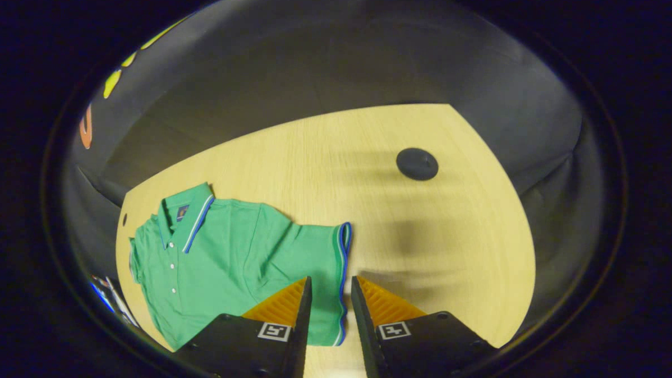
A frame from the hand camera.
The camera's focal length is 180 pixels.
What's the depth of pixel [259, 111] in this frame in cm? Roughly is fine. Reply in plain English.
The estimated depth of pixel [259, 111] from the camera is 25 cm.
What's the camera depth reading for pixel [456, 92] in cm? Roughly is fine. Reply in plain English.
As far as I can tell, pixel [456, 92] is 22 cm from the camera.
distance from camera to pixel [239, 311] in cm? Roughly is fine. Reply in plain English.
Pixel [239, 311] sits 14 cm from the camera.
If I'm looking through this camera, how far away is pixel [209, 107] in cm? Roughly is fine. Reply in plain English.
Relative to the camera, pixel [209, 107] sits at a depth of 21 cm.
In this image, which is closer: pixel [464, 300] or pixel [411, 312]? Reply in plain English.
For pixel [464, 300] versus pixel [411, 312], closer to the camera is pixel [411, 312].
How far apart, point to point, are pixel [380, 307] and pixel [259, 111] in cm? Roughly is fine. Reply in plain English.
The real-world distance between pixel [380, 307] and pixel [259, 111] is approximately 32 cm.
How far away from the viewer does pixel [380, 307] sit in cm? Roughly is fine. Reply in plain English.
Pixel [380, 307] sits 9 cm from the camera.
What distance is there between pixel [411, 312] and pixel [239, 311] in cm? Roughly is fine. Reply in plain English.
The vector from pixel [411, 312] to pixel [239, 311] has a length of 18 cm.
